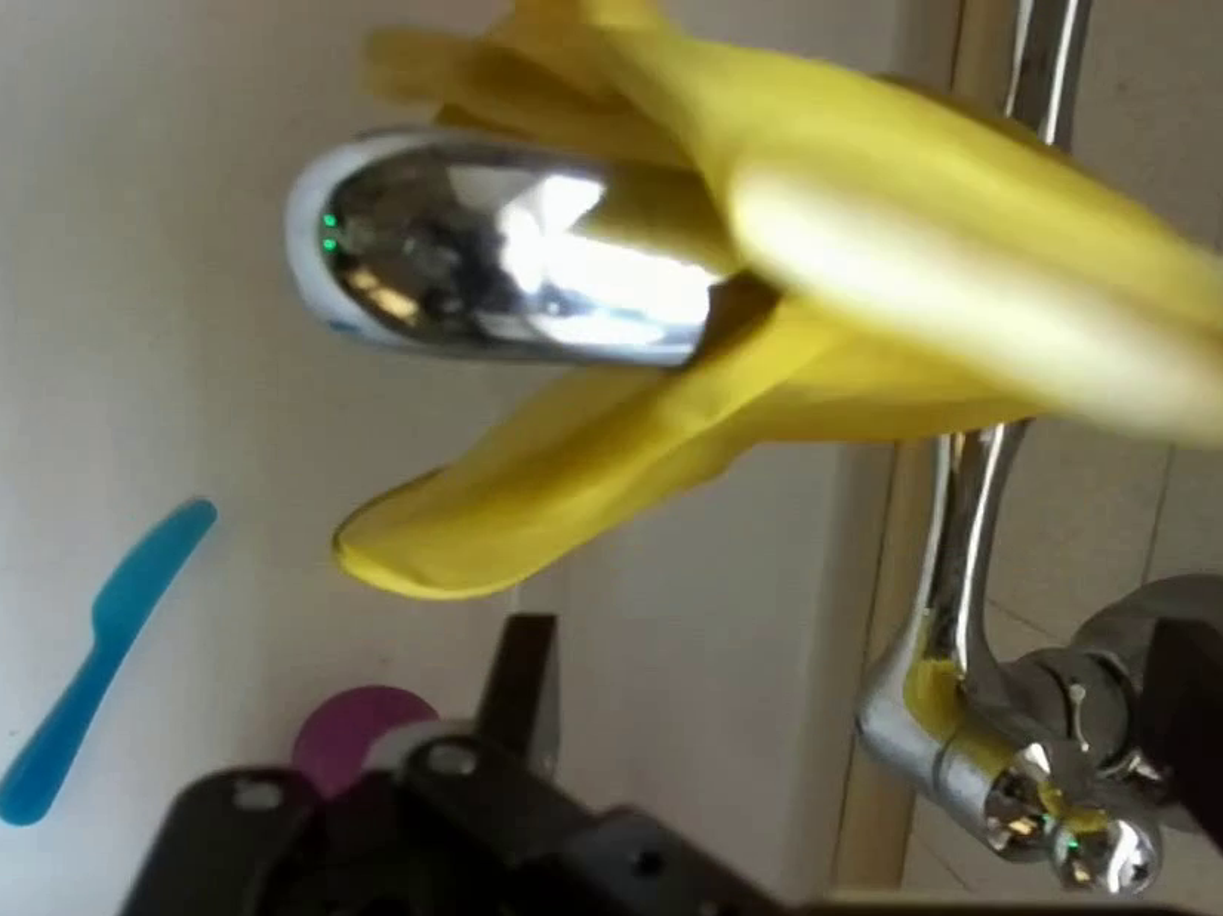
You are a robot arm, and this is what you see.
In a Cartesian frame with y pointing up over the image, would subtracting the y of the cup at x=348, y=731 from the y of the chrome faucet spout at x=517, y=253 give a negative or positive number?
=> Positive
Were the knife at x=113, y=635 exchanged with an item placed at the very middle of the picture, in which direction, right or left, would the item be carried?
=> Left
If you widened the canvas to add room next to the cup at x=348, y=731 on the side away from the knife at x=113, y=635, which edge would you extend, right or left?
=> Right
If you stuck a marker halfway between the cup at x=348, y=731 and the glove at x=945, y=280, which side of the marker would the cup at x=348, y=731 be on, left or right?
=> Left
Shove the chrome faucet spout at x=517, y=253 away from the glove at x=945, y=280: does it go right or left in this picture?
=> Left
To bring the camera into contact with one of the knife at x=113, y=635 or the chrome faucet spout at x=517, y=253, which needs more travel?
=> The knife
